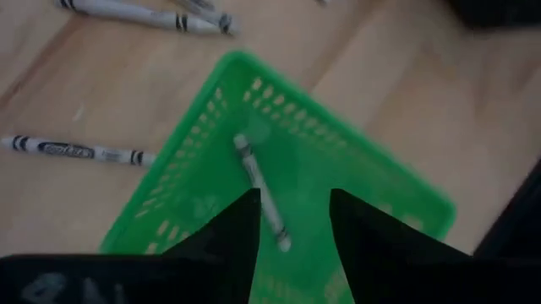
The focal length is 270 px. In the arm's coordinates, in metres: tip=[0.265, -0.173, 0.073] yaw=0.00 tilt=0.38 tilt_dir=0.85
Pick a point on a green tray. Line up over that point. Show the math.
Green tray: pixel (316, 156)
Spot straight below the gripper: (260, 177)
Gap right in the image ≈ 0.040 m
Gap up in the image ≈ 0.012 m
Image right, in the arm's axes = (cos(yaw), sin(yaw)) = (cos(0.00), sin(0.00)) = (1.000, 0.000)
Image up, in the arm's axes = (-sin(yaw), cos(yaw)) = (0.000, 1.000)
Move = gap right * image right + gap up * image up = 0.040 * (1.000, 0.000) + 0.012 * (0.000, 1.000) = (0.040, 0.012) m
Goal = tip + move = (0.265, -0.173) + (0.040, 0.012) = (0.305, -0.161) m
Length of the move = sqrt(0.040^2 + 0.012^2) = 0.042 m
Lined up before the move (within 0.02 m)? 0.042 >= 0.02, so no
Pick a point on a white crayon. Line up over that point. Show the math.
White crayon: pixel (243, 146)
Spot straight below the gripper: (260, 177)
Gap right in the image ≈ -0.011 m
Gap up in the image ≈ 0.020 m
Image right, in the arm's axes = (cos(yaw), sin(yaw)) = (cos(0.00), sin(0.00)) = (1.000, 0.000)
Image up, in the arm's axes = (-sin(yaw), cos(yaw)) = (0.000, 1.000)
Move = gap right * image right + gap up * image up = -0.011 * (1.000, 0.000) + 0.020 * (0.000, 1.000) = (-0.011, 0.020) m
Goal = tip + move = (0.265, -0.173) + (-0.011, 0.020) = (0.254, -0.153) m
Length of the move = sqrt((-0.011)^2 + 0.020^2) = 0.023 m
Lined up before the move (within 0.02 m)? 0.023 >= 0.02, so no
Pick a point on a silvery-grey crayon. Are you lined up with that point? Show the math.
Silvery-grey crayon: pixel (38, 146)
Spot straight below the gripper: (260, 177)
Gap right in the image ≈ -0.127 m
Gap up in the image ≈ 0.021 m
Image right, in the arm's axes = (cos(yaw), sin(yaw)) = (cos(0.00), sin(0.00)) = (1.000, 0.000)
Image up, in the arm's axes = (-sin(yaw), cos(yaw)) = (0.000, 1.000)
Move = gap right * image right + gap up * image up = -0.127 * (1.000, 0.000) + 0.021 * (0.000, 1.000) = (-0.127, 0.021) m
Goal = tip + move = (0.265, -0.173) + (-0.127, 0.021) = (0.138, -0.152) m
Length of the move = sqrt((-0.127)^2 + 0.021^2) = 0.129 m
Lined up (within 0.02 m)? 0.129 >= 0.02, so no
